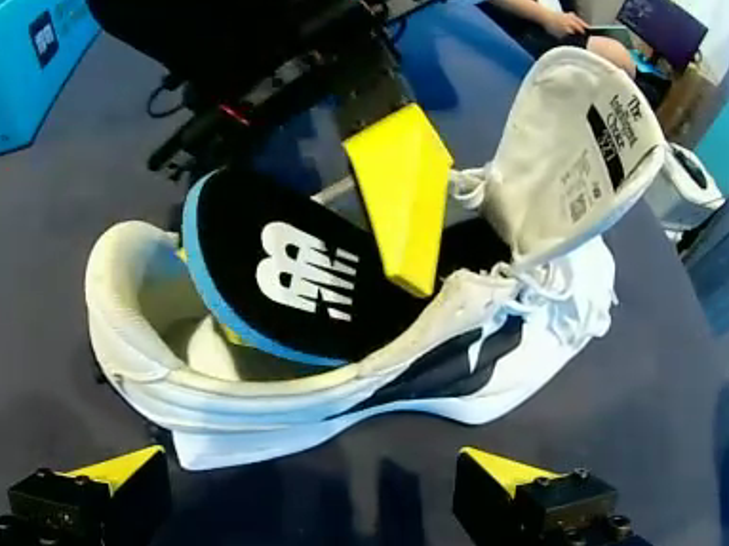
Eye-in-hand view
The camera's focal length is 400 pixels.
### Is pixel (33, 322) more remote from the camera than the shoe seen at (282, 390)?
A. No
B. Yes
B

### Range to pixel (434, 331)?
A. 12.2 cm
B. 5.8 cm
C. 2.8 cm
A

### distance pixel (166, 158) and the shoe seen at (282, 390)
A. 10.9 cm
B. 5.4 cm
A

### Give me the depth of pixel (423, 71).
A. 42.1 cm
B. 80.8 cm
A

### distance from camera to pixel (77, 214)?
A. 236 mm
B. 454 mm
A

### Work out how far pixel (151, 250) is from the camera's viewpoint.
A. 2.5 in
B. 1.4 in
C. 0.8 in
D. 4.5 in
D

